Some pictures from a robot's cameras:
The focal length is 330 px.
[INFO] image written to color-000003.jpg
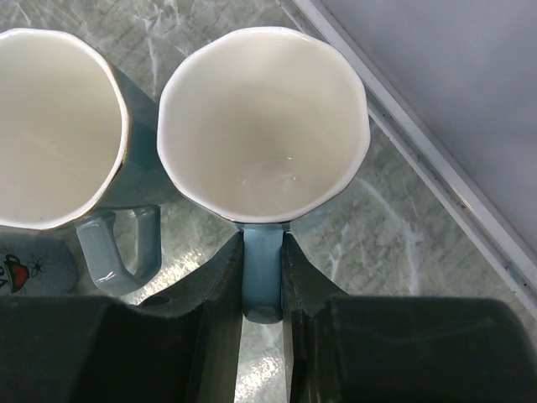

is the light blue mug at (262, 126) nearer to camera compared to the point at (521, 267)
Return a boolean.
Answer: True
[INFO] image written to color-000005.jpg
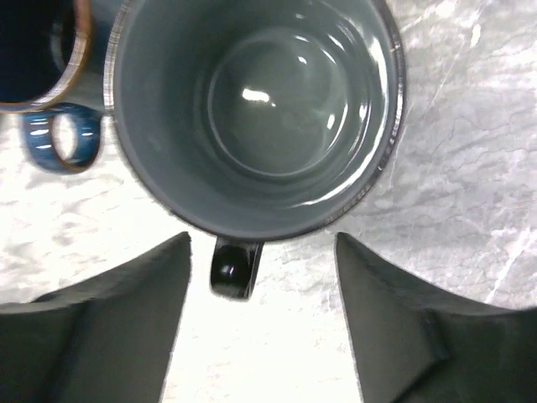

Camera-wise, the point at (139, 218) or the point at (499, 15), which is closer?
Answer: The point at (499, 15), it seems.
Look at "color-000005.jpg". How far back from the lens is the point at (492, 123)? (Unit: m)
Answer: About 0.172 m.
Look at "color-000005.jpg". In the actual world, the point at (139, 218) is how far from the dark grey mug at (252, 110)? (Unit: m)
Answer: Best guess: 0.098 m.
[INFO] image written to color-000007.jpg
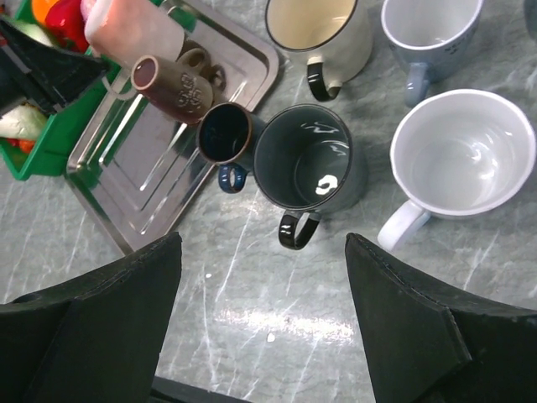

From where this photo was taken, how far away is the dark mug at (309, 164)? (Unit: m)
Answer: About 0.355 m.
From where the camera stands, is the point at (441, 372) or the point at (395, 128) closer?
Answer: I'd say the point at (441, 372).
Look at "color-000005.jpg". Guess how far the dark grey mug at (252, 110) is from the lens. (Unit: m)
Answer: The dark grey mug at (252, 110) sits about 0.179 m away.
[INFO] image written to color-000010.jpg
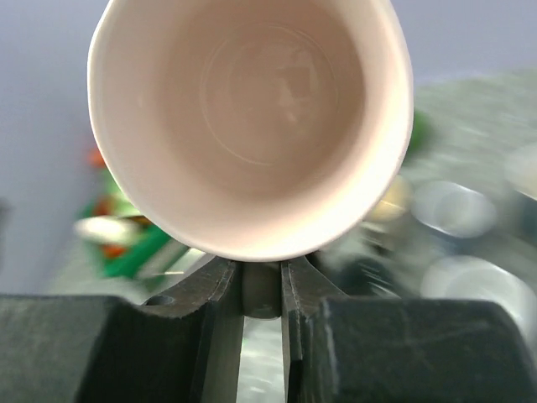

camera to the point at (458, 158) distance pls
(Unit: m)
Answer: About 0.528 m.
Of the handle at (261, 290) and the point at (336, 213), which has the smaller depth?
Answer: I'd say the point at (336, 213).
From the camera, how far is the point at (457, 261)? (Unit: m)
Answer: 0.432 m.
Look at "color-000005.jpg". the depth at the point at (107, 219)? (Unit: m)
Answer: About 0.209 m.
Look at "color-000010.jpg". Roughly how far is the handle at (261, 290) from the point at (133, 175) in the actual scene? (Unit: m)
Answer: 0.058 m
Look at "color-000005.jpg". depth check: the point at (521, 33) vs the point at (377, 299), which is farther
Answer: The point at (521, 33), it's more distant.
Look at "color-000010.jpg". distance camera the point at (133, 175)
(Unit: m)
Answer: I'd estimate 0.101 m.
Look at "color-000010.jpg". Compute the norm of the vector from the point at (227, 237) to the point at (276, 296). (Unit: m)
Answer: Around 0.031 m.
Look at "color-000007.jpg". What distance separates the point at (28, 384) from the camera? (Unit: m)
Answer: 0.063 m.
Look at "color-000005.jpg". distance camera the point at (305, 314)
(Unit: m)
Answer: I'd say 0.210 m.
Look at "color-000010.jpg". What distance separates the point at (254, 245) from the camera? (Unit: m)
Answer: Estimated at 0.102 m.
